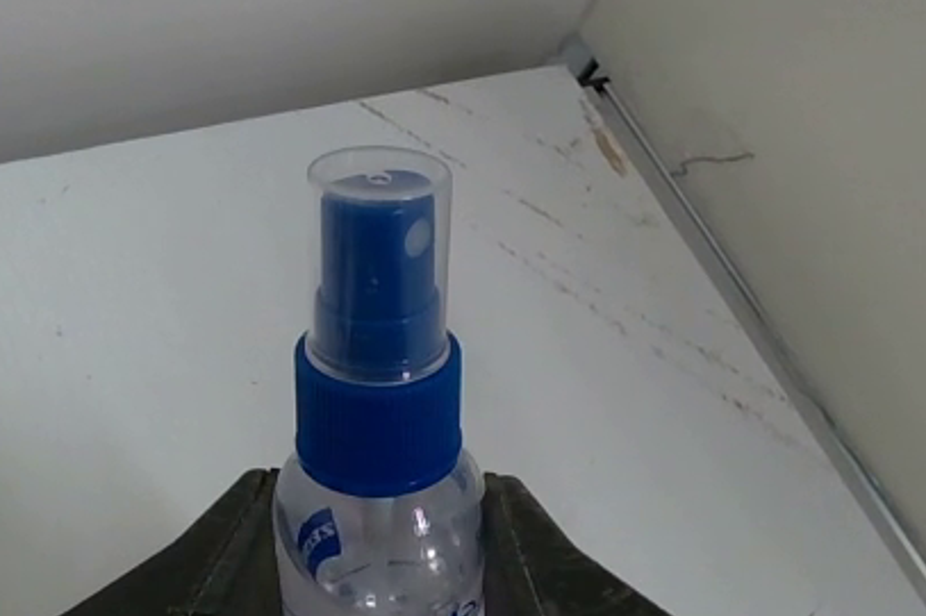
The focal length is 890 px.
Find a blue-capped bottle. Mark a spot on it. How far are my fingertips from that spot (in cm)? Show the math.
Where the fingertips would meet: at (392, 491), depth ~ 14.9 cm
Blue-capped bottle: at (378, 496), depth ~ 11.7 cm
Forward = object depth - fingertip depth = 11.7 - 14.9 = -3.2 cm
Right of the fingertips ~ -0.1 cm
Down from the fingertips ~ -0.3 cm
Distance = sqrt(forward**2 + right**2 + down**2) = sqrt((-3.2)**2 + (-0.1)**2 + (-0.3)**2) = 3.2 cm
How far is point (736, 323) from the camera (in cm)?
43.4
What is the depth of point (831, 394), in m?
0.442
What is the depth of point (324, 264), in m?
0.107
